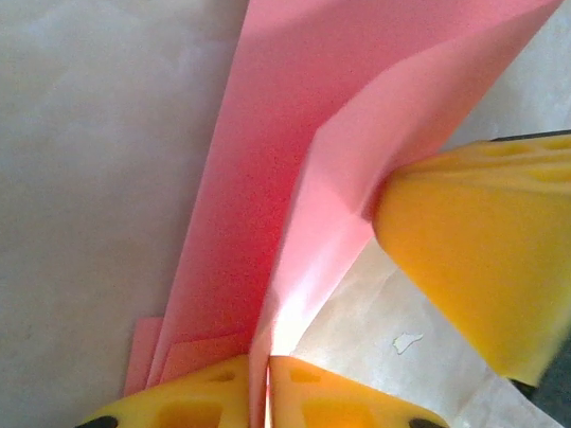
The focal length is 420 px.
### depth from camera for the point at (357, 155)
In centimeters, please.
10 cm.

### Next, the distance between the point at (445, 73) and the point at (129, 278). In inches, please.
4 in.

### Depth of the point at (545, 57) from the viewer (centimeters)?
16 cm.

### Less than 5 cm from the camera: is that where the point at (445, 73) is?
No.

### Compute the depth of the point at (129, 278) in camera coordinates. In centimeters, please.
7 cm.

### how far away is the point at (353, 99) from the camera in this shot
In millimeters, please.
95 mm.

